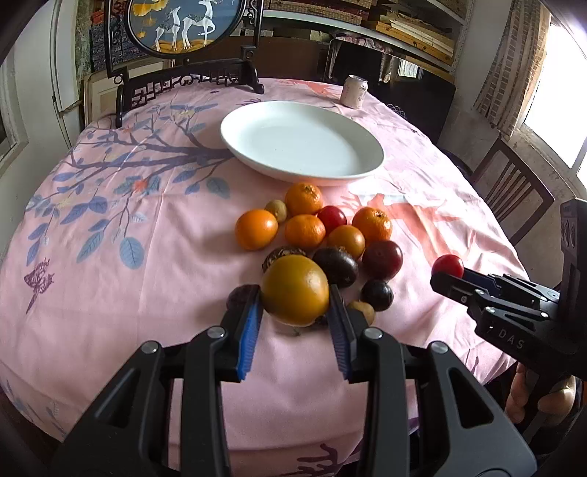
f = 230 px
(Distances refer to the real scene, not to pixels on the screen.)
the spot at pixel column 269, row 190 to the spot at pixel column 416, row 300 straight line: 209 mm.
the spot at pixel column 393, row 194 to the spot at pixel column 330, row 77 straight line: 1107 mm.
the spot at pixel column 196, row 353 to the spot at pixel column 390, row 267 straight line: 177 mm.
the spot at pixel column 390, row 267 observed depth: 191 mm.
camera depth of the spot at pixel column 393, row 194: 304 mm.
